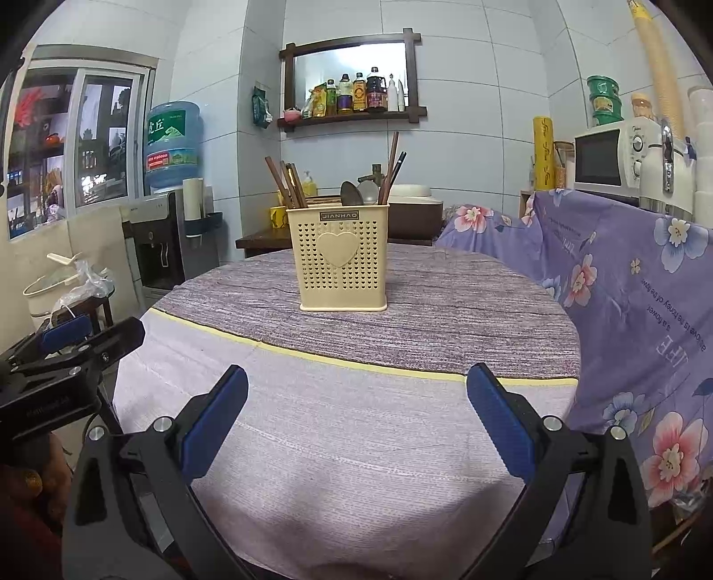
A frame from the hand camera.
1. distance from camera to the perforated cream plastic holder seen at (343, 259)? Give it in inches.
about 14.9 inches
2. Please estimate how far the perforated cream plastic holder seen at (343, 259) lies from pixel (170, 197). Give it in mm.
about 888 millimetres
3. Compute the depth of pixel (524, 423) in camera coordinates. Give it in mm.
about 62 millimetres
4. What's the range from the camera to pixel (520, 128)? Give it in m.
about 1.035 metres
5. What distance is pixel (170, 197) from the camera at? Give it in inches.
about 32.9 inches
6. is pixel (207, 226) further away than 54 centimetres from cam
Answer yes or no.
yes
